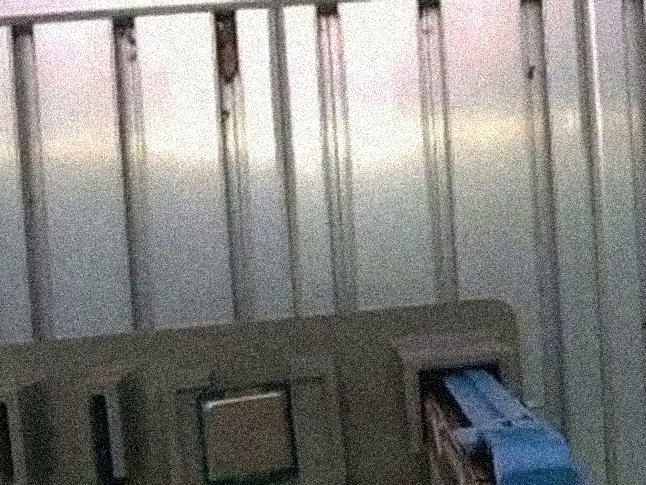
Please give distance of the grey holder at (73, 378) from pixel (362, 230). 125 mm
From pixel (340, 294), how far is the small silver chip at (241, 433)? 65 mm
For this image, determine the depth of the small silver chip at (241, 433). 325 mm
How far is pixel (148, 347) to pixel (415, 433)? 108 mm
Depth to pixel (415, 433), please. 299 mm
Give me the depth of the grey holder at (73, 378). 337 mm
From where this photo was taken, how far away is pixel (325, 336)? 334 mm
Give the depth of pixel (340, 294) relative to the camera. 341 mm
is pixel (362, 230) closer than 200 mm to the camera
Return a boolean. False
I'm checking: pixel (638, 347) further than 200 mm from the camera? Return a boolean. True
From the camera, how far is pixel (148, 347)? 336 mm
